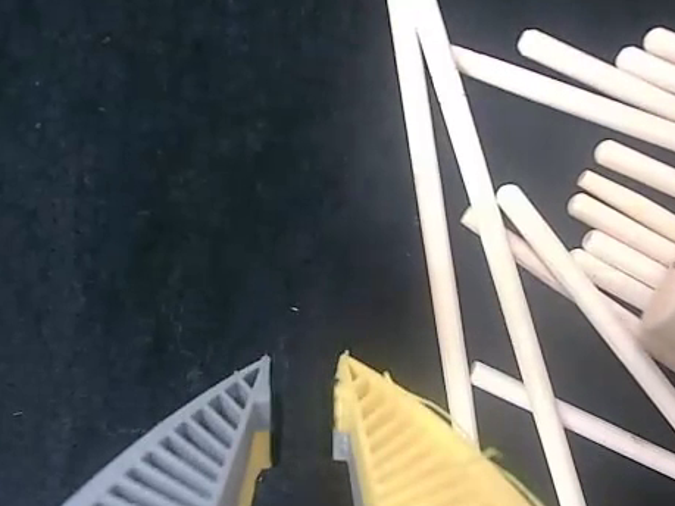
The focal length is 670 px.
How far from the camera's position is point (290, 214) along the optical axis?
0.154m

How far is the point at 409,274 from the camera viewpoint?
154mm

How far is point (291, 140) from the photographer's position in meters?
0.153

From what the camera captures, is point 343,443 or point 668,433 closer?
point 343,443

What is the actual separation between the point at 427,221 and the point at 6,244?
0.097m

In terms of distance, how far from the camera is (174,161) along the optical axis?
15.4 centimetres

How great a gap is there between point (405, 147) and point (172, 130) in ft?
0.173

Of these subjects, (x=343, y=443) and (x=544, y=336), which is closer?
(x=343, y=443)

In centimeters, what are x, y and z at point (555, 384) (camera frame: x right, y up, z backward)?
(5.1, -3.1, -15.6)

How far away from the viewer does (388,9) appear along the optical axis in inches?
5.88

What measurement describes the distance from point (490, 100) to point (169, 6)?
74 mm

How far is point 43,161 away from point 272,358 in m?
0.069

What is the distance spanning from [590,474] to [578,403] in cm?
1.7

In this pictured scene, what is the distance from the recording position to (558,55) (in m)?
0.149

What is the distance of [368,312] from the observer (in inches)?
6.12

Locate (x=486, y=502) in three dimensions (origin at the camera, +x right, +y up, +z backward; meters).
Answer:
(0.021, -0.035, -0.092)

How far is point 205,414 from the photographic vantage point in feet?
0.370

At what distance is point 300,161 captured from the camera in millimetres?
153

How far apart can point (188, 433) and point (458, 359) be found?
0.227 feet

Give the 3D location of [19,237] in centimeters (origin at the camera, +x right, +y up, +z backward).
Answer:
(-7.4, 0.3, -15.7)

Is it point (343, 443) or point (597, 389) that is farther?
point (597, 389)
